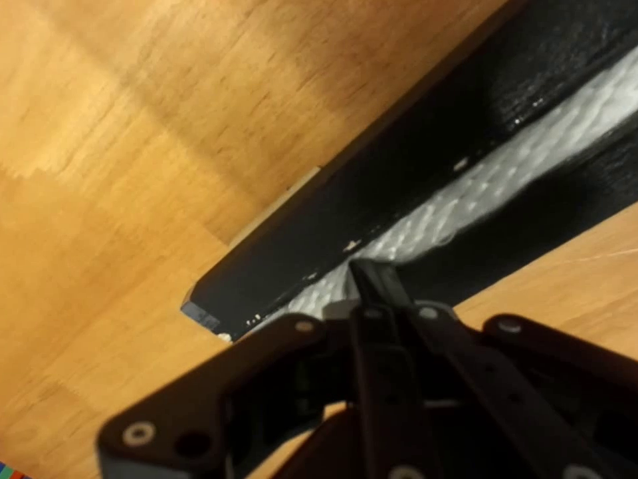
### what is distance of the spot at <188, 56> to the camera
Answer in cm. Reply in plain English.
19.1cm.

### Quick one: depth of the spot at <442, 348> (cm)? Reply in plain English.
10.9cm.

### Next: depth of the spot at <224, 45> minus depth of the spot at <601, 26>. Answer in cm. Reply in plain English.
6.7cm.

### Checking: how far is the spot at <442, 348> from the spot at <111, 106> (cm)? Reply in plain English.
I'd say 17.3cm.

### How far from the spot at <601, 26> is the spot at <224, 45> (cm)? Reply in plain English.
Best guess: 12.5cm.

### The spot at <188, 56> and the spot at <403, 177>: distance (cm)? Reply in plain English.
That's roughly 10.4cm.

